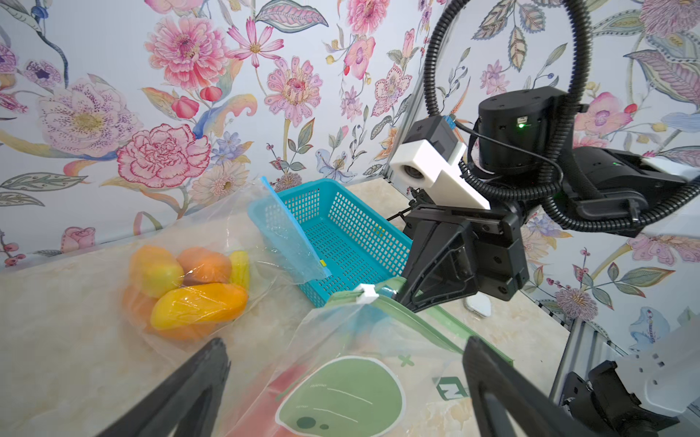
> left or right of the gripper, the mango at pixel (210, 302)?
left
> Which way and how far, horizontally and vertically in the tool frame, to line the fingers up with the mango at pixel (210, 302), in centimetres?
18.3 centimetres left / 16.2 centimetres down
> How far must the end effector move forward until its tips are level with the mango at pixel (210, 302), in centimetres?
about 18.1 centimetres
